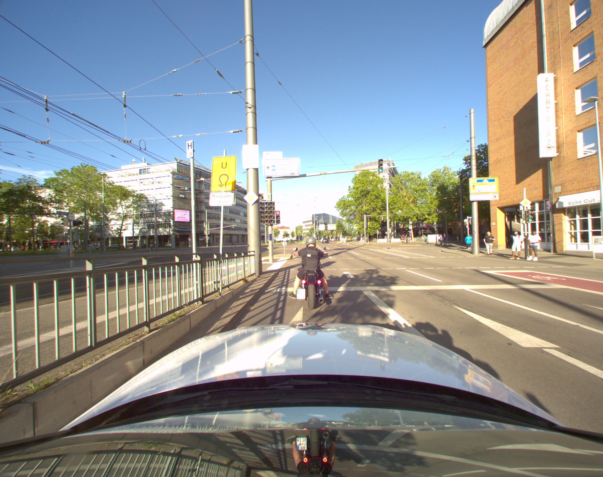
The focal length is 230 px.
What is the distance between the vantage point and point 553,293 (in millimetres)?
5926

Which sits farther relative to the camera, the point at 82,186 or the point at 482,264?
the point at 82,186

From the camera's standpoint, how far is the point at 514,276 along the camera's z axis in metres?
8.54

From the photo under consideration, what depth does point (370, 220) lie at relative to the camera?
2861 inches

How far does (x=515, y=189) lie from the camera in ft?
62.3

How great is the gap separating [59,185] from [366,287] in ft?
228

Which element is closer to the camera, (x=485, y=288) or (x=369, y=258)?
(x=485, y=288)

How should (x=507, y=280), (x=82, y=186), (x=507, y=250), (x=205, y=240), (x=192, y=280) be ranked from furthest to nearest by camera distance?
1. (x=205, y=240)
2. (x=82, y=186)
3. (x=507, y=250)
4. (x=507, y=280)
5. (x=192, y=280)

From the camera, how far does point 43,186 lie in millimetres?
41090

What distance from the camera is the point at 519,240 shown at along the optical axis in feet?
46.7

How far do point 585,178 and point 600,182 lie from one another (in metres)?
2.61

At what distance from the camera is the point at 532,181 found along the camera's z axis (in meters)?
17.5

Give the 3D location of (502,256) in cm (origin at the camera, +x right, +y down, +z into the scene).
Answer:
(1388, 131, 1589)

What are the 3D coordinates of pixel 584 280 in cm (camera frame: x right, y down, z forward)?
(941, 143, 761)

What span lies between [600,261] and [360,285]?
13.8 metres

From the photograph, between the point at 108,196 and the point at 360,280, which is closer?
the point at 360,280

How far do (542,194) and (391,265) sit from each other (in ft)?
47.6

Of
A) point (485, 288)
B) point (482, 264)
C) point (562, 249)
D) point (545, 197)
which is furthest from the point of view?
point (545, 197)

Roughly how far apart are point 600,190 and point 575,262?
422cm

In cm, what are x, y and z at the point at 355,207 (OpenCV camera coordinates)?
(1348, -790, 6168)

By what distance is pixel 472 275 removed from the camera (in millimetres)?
8872

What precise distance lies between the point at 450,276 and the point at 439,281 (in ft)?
3.92

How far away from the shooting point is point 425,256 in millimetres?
17748
